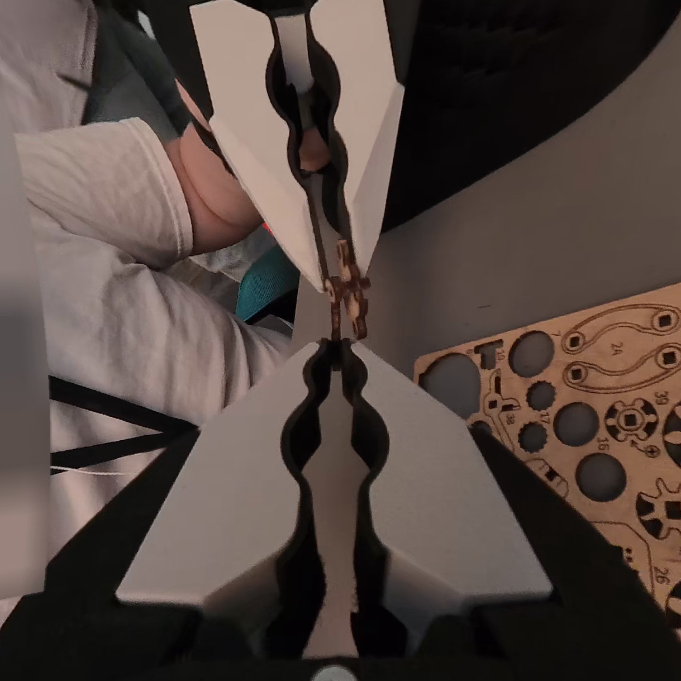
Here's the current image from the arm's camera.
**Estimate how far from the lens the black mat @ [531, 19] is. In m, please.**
0.175 metres

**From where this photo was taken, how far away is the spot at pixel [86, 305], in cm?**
33.6 centimetres

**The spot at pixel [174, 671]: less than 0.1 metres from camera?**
yes

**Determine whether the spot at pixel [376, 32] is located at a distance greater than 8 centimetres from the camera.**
yes

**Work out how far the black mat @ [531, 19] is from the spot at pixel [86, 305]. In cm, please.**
31.7 centimetres

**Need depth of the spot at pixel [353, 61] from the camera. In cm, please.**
15.4 centimetres

